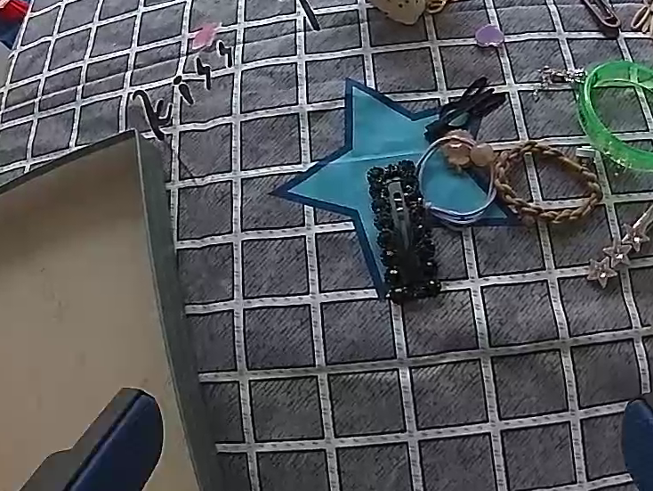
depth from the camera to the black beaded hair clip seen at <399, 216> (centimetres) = 30
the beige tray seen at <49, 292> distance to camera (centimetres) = 30
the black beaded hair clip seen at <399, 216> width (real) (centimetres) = 3
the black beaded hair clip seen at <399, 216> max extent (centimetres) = 8
